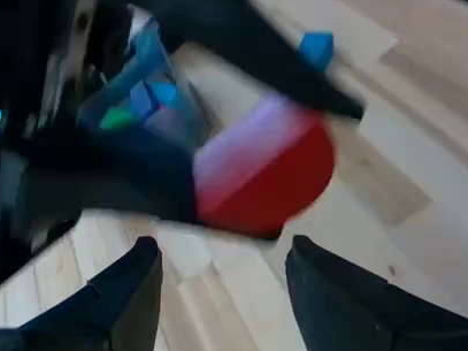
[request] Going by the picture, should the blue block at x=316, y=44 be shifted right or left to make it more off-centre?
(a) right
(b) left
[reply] a
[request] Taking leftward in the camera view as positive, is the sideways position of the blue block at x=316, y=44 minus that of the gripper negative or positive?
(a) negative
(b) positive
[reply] a
